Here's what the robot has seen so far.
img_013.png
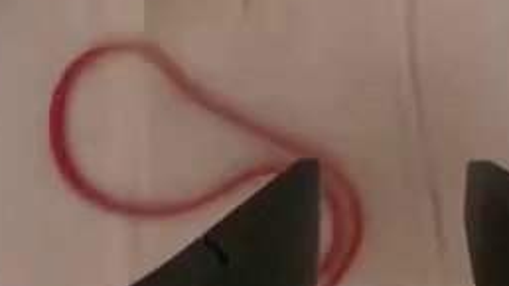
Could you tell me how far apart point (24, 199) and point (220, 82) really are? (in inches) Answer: about 2.2 inches
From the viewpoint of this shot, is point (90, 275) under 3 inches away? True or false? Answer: false
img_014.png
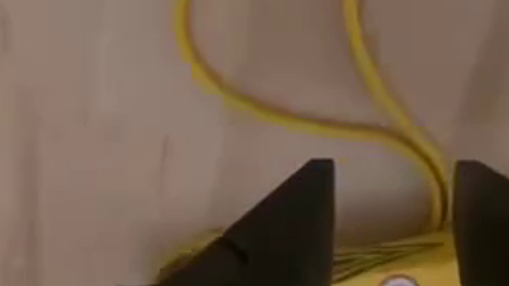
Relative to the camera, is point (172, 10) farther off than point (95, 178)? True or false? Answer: false
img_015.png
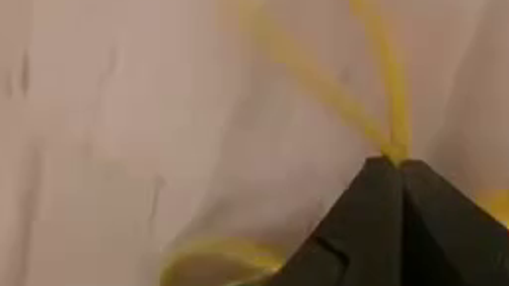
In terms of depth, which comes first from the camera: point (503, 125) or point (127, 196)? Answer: point (503, 125)
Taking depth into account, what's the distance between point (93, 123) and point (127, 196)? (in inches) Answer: about 0.8 inches
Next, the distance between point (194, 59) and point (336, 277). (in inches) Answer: about 3.6 inches
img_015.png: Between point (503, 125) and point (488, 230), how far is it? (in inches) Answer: about 2.6 inches
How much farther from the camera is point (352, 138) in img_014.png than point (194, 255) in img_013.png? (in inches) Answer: 2.4 inches
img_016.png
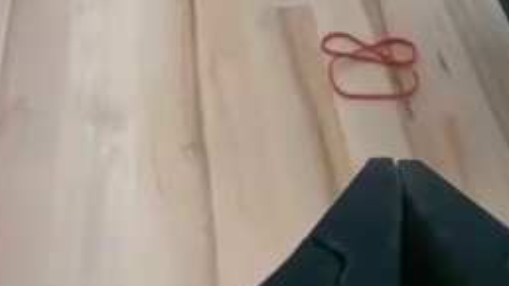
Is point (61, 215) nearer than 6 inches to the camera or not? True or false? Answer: false
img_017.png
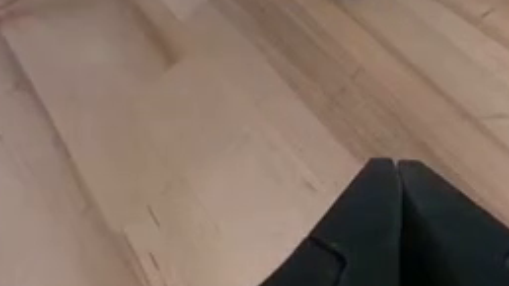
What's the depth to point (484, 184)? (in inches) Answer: about 10.3 inches
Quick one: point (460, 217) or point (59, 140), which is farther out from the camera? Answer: point (59, 140)
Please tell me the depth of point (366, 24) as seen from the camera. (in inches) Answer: about 12.8 inches
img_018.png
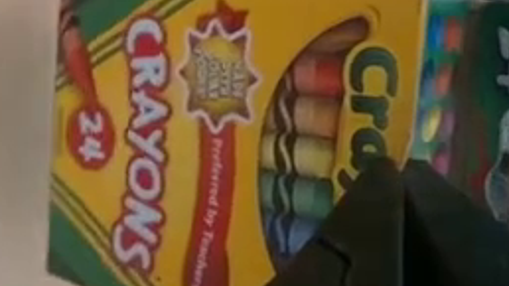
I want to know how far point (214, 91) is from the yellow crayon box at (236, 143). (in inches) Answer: about 0.5 inches
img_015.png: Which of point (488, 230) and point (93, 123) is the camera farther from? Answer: point (93, 123)
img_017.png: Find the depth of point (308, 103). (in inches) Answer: about 12.5 inches
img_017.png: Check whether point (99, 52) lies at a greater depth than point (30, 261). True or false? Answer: true
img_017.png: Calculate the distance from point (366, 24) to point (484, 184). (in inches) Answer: about 4.3 inches
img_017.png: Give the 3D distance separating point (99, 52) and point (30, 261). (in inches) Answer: about 5.0 inches
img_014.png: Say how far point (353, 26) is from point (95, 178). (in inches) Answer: about 2.8 inches
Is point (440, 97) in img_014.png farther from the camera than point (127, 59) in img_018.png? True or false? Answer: false
